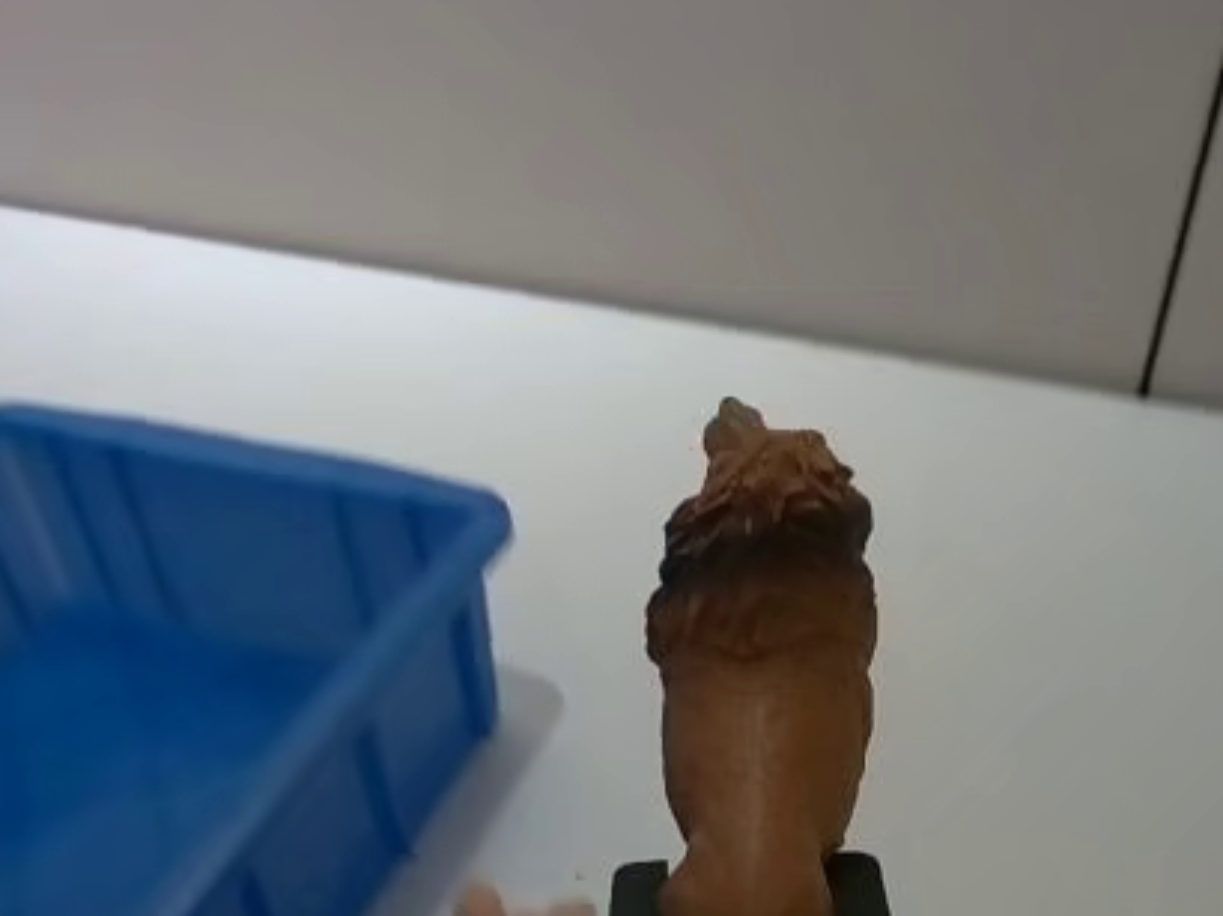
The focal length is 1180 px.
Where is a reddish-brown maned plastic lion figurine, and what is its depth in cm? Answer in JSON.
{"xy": [762, 616], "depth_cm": 16.6}
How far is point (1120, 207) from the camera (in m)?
0.47
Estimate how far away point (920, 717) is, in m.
0.35
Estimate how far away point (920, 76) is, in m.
0.47
